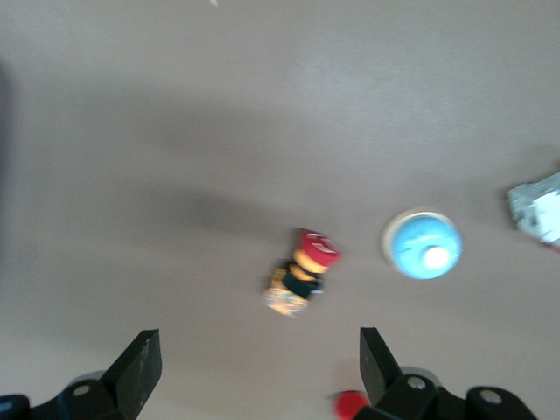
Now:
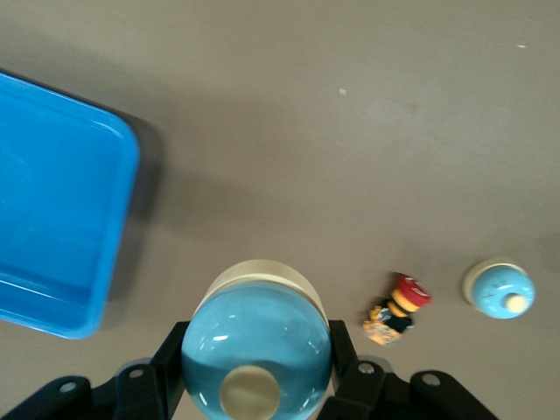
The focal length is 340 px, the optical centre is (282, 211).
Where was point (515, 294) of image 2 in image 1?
[434, 245]
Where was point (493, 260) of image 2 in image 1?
[415, 209]
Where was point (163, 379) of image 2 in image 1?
on the gripper
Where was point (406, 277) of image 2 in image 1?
[310, 233]
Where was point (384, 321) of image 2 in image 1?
[286, 286]
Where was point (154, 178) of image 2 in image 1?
out of view
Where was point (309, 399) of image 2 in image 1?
moved
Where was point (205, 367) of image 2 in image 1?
moved
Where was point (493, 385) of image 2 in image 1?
[427, 360]
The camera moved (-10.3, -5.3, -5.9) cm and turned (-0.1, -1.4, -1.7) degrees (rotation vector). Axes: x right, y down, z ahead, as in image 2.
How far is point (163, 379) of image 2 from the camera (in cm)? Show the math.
Match in image 1: it moves with the camera, so can't triangulate
Estimated depth: about 11.7 cm
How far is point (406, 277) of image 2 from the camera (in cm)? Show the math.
Match in image 1: (310, 233)
Lens distortion: small
Corrected for the turn = (310, 233) rotated by (0.1, 1.4, 1.7) degrees = (318, 233)
Disparity in x = 318 - 406 = -88 px
Pixels from centre = 318 - 282 = 36 px
Depth = (focal length * move right - pixels from centre * move ahead) / disparity = (340 * (-10.3) - 36 * (-5.9)) / (-88) = (-3502 - (-212.4)) / (-88) = -3289.6 / (-88) = 37.4 cm
